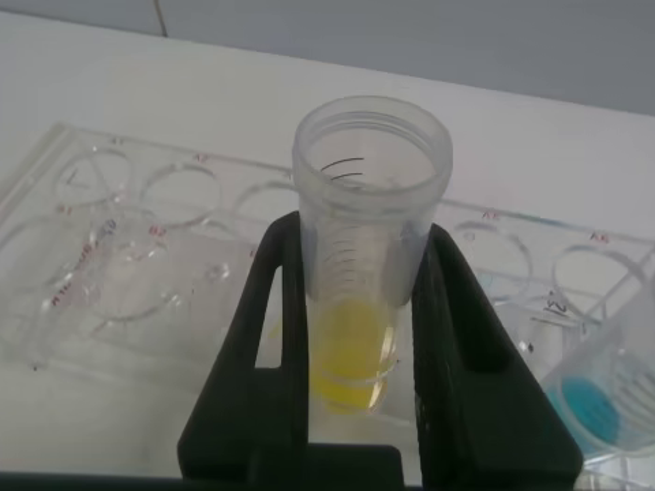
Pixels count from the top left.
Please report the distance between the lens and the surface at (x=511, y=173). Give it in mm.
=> 274 millimetres
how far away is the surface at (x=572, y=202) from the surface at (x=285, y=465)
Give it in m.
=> 0.256 metres
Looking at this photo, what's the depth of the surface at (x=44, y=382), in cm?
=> 19.1 centimetres
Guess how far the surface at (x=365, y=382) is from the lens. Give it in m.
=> 0.144 metres
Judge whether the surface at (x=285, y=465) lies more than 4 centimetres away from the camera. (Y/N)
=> Y
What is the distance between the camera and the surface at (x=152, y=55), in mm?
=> 334 millimetres
